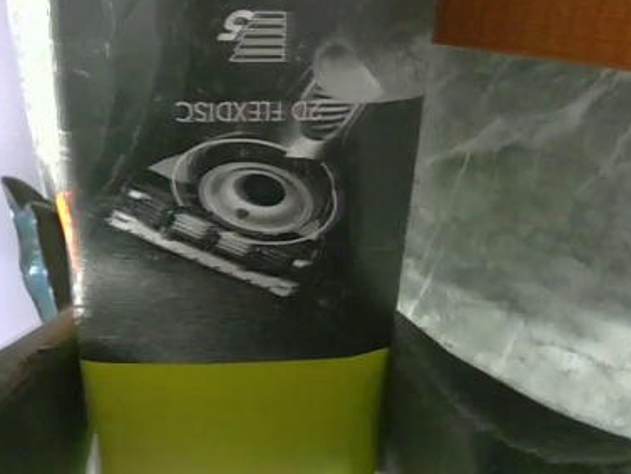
Question: Tell me whether pixel <620, 429> is closer to the camera than pixel <335, 458>. Reply YES or NO.
Answer: NO

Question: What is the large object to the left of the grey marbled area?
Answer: A printed product package

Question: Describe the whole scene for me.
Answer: A glossy package printed with a round mechanical part fills much of the view, with its lettering upside down. To its right is a grey, marbled surface, with an orange-brown area in the top corner. Dark gripper fingers show along the bottom, and there is a pale background at the far left.

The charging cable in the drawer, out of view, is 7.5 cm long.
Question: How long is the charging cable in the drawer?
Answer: The charging cable in the drawer is 7.5 cm long.

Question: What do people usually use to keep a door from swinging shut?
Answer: A doorstop

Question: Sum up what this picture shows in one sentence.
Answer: A dark package with a yellow-green end, its printing upside down, is seen close up between the dark fingers of a gripper.

Question: In terms of distance from the camera, does the point at <606, 7> exceed pixel <9, 101>? Reply YES or NO.
Answer: NO

